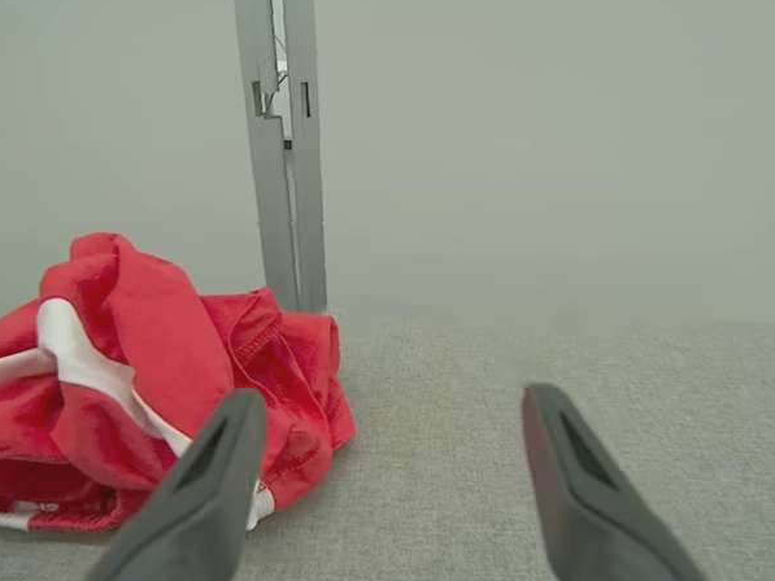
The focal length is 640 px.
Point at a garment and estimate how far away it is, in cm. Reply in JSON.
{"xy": [66, 406], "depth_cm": 24.0}
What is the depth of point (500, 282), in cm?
76.6
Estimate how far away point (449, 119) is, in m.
0.685
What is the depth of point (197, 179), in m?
0.737
